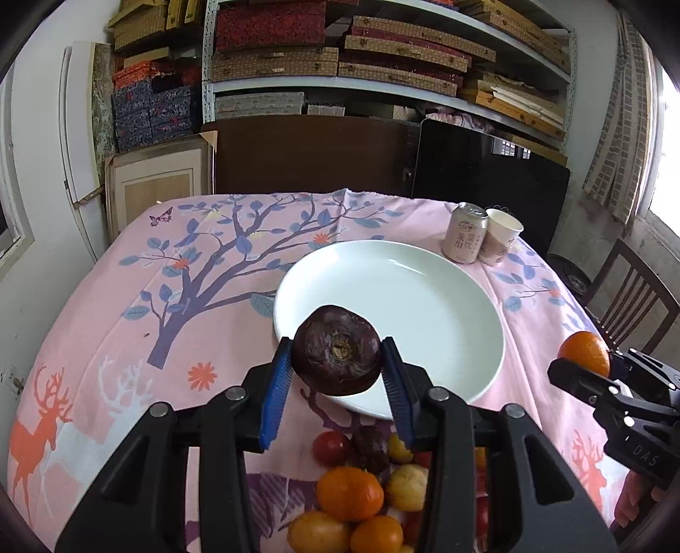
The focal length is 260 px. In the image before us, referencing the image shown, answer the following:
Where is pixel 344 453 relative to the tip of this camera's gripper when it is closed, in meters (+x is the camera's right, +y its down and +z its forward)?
(0.006, 0.091, 0.030)

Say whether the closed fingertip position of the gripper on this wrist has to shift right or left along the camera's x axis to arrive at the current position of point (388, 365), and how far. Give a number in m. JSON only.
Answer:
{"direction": "right", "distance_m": 0.022}

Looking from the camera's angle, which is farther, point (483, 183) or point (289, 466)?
point (483, 183)

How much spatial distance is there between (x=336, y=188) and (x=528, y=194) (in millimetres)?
994

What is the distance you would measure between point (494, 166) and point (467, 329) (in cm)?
106.4

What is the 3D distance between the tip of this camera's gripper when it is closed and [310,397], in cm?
11.5

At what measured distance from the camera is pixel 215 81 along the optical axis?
30.64 inches

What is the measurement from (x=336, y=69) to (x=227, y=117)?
0.516 m

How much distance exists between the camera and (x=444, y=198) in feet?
3.493

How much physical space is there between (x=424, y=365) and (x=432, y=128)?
3.285 feet

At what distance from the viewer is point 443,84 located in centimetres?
83.9

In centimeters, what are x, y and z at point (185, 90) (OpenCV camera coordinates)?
(-70.0, -88.5, 82.7)

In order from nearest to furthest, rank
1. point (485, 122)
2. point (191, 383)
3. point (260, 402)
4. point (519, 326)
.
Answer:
point (260, 402)
point (191, 383)
point (519, 326)
point (485, 122)

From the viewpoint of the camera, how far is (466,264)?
0.409 metres

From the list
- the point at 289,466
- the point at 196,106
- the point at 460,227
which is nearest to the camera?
the point at 289,466

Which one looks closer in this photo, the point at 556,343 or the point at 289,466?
the point at 289,466

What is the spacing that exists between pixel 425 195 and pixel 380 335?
3.145ft

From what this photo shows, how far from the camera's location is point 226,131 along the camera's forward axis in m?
0.923

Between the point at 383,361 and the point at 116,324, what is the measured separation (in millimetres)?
330

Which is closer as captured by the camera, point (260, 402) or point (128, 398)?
point (260, 402)

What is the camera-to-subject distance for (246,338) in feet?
0.859

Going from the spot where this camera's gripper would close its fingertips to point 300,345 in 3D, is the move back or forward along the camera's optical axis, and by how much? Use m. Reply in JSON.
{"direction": "back", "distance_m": 0.021}

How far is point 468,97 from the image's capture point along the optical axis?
866 millimetres

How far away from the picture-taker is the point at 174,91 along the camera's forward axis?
0.817m

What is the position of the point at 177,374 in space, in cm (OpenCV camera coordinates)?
(-15.9, 9.5, 21.6)

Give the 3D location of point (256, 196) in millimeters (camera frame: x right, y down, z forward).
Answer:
(-174, -184, 540)

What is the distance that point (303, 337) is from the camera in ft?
0.364
